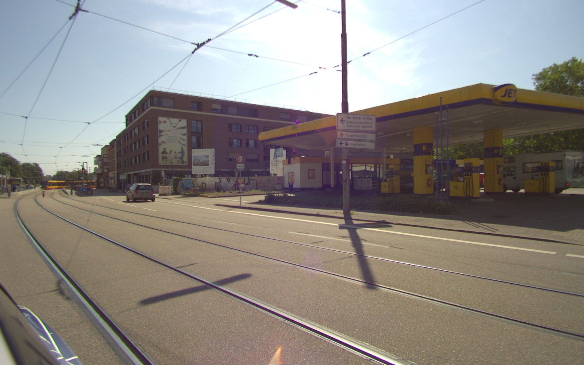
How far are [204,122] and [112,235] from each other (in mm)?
51660

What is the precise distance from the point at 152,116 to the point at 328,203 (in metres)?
45.9

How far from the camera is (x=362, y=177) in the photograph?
40037 mm

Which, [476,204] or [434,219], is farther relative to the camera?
[476,204]

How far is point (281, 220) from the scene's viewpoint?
1231 centimetres

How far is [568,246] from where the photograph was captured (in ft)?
22.4

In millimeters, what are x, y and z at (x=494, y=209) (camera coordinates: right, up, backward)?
(9386, -1211, -13756)

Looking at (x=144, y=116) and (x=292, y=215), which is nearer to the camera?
(x=292, y=215)

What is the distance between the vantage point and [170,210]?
17677 millimetres

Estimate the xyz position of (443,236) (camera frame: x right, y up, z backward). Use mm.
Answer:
(4223, -1457, -8201)

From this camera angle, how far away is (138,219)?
1321 cm

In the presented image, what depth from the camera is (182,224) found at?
36.3 feet

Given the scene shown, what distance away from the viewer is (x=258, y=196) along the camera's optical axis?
29.6 metres

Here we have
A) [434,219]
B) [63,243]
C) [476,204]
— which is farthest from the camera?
[476,204]

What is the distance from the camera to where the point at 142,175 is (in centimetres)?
5912

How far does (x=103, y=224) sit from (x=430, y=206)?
13194mm

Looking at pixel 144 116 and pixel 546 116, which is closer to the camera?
pixel 546 116

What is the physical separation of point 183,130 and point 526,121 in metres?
50.5

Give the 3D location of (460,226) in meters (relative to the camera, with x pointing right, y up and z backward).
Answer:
(5.59, -1.41, -9.82)

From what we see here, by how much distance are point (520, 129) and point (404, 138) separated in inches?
325

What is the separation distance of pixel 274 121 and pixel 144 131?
26057mm

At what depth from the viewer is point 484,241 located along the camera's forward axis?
7.38m

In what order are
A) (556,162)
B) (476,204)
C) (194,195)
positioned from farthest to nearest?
(194,195) > (556,162) > (476,204)
